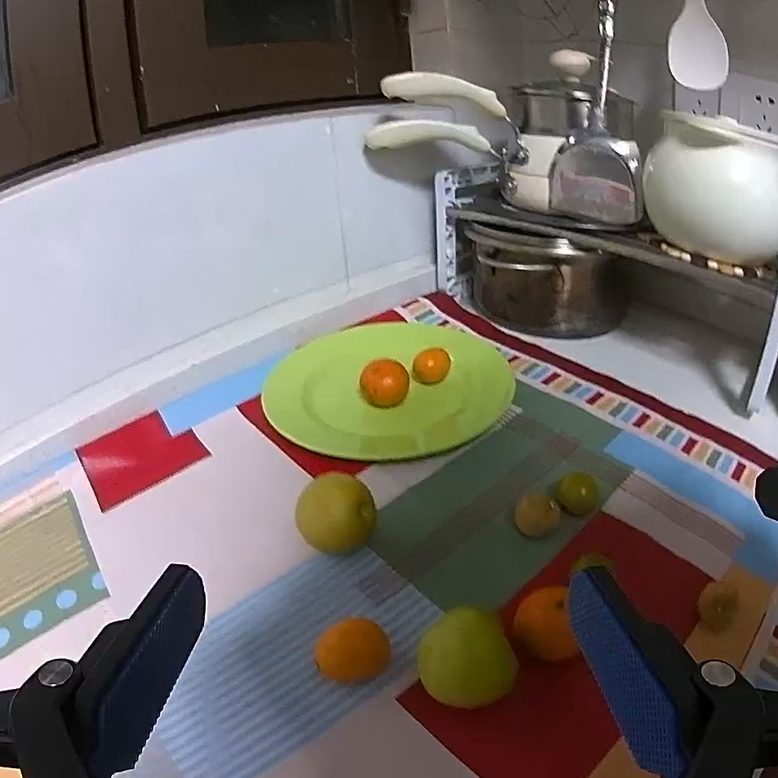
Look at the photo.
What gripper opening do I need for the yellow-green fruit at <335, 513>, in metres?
0.049 metres
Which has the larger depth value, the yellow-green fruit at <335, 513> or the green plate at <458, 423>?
the green plate
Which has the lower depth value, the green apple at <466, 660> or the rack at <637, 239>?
the green apple
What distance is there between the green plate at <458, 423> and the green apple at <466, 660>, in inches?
8.7 inches
